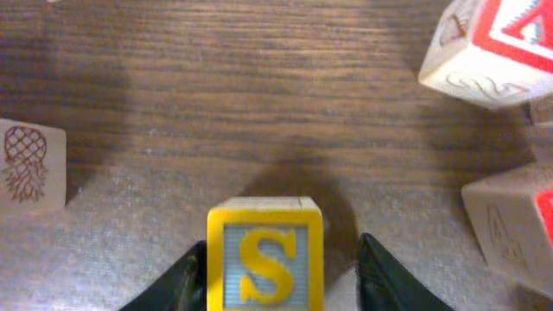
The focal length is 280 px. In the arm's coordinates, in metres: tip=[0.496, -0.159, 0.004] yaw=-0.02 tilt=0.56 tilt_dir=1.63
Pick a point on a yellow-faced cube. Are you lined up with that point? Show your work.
Yellow-faced cube: at (263, 229)
Going straight down, the gripper lands at: (273, 255)
Error right in the image ≈ -0.001 m
Error up in the image ≈ 0.012 m
Image right, in the arm's axes = (cos(yaw), sin(yaw)) = (cos(-0.02), sin(-0.02)) = (1.000, -0.020)
Image up, in the arm's axes = (-sin(yaw), cos(yaw)) = (0.020, 1.000)
Move = error right × image right + error up × image up = -0.001 × (1.000, -0.020) + 0.012 × (0.020, 1.000) = (-0.001, 0.012) m
Goal = tip + move = (0.496, -0.159) + (-0.001, 0.012) = (0.495, -0.147) m
Distance to move = √((-0.001)² + 0.012²) = 0.012 m
Lined up (within 0.02 m)? 0.012 < 0.02, so yes
